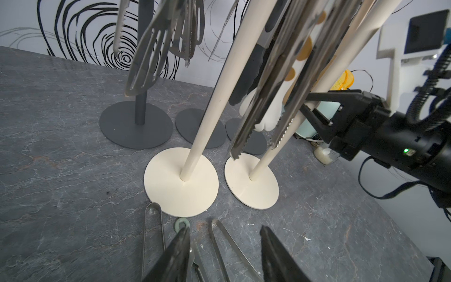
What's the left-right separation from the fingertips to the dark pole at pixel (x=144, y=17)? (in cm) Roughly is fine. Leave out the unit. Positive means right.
-11
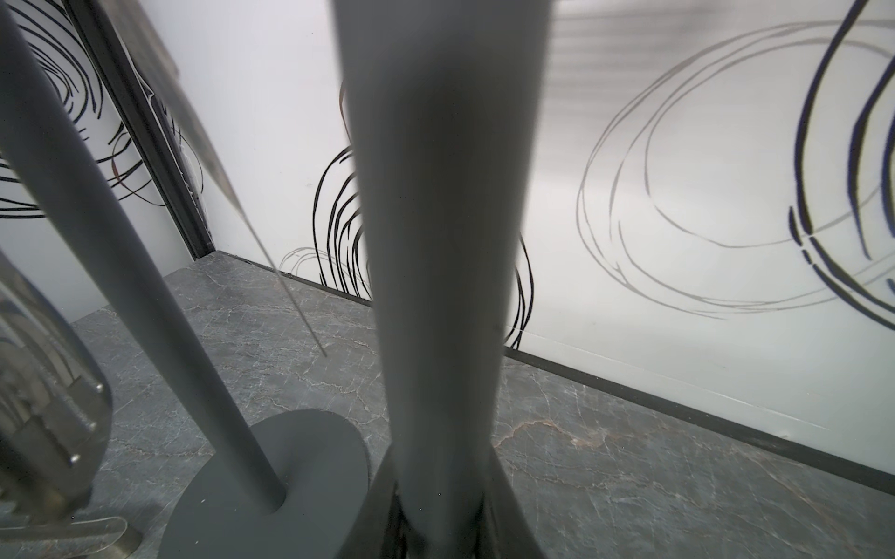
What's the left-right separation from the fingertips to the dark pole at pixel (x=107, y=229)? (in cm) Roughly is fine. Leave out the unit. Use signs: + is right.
-12
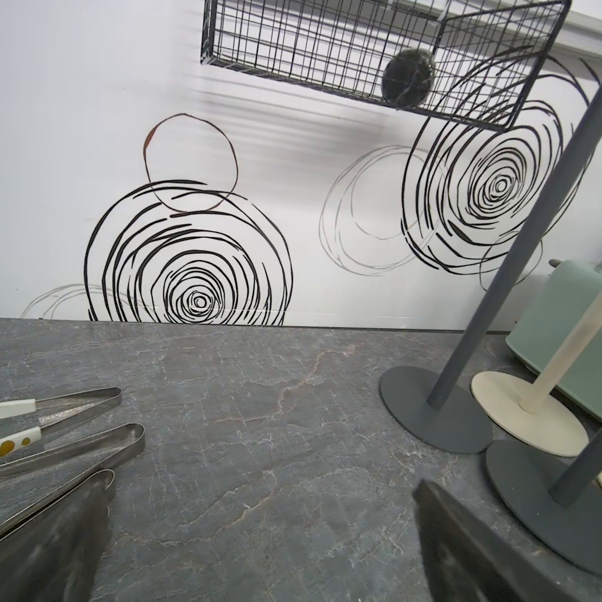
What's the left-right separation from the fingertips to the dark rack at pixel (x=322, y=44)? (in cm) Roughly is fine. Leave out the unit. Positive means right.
8
